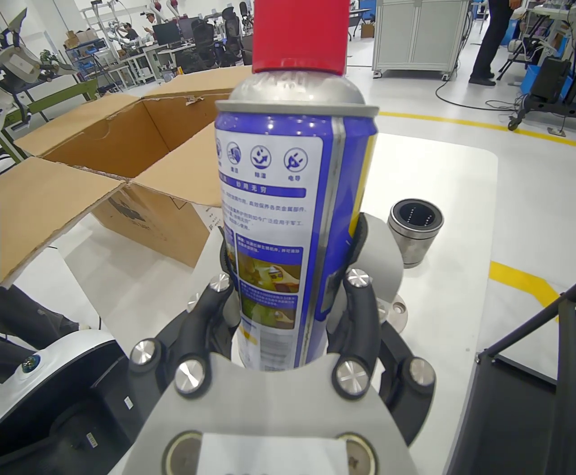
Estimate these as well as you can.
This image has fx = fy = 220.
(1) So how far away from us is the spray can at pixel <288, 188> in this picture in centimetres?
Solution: 7.1 cm
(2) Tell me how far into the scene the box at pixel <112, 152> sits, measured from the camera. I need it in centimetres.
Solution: 41.9 cm
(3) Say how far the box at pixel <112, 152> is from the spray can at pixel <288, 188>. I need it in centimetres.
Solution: 50.5 cm
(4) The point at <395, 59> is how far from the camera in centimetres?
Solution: 257.5 cm
